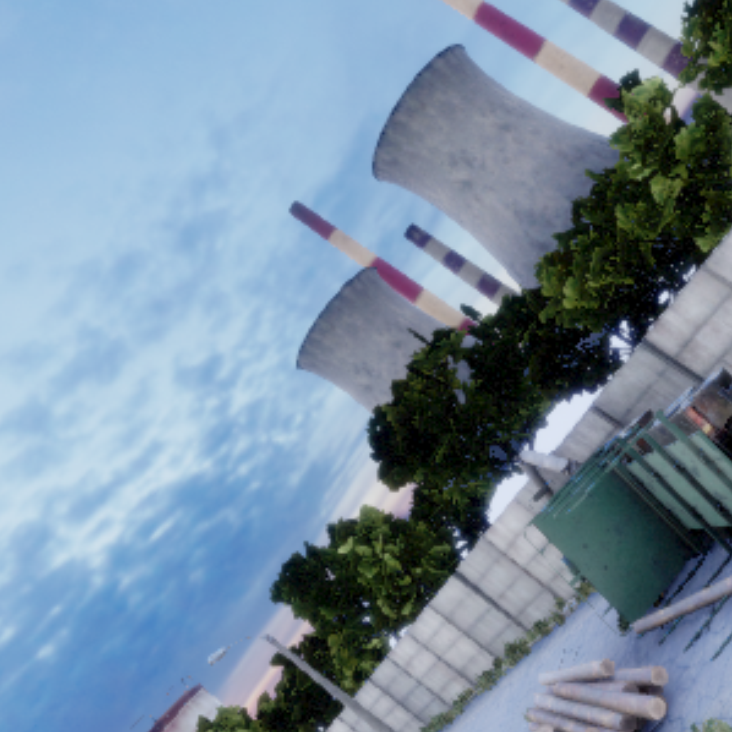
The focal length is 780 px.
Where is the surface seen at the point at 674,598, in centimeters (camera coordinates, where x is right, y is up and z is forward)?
(714, -527, 1780)

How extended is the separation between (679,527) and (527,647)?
13108 millimetres

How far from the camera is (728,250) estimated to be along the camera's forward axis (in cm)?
1717

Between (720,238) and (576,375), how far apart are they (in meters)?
10.9

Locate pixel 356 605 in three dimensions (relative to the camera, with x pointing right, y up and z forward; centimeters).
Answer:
(-15, -1293, 4556)

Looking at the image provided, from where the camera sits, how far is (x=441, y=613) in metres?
33.1

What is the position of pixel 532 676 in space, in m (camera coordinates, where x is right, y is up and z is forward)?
(5.64, -10.04, 26.46)

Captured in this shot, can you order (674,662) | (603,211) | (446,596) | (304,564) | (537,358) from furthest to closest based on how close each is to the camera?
1. (304,564)
2. (446,596)
3. (537,358)
4. (603,211)
5. (674,662)

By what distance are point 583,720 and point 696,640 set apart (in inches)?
124

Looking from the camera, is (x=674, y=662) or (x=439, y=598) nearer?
(x=674, y=662)

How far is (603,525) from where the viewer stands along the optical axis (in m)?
18.7

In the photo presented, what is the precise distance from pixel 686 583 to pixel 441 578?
65.9 ft

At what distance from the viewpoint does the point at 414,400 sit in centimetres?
2974

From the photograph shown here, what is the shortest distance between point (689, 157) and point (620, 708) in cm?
1232

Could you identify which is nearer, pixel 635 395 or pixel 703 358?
pixel 703 358

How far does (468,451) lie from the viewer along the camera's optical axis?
31.0 m

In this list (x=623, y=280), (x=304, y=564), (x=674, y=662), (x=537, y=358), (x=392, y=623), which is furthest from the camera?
(x=304, y=564)

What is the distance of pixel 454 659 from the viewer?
34648 mm

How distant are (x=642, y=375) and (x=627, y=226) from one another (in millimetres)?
4126

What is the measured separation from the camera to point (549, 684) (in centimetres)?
2089

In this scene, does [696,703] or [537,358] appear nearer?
[696,703]

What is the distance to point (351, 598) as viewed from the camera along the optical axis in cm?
4335

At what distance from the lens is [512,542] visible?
28.1 m
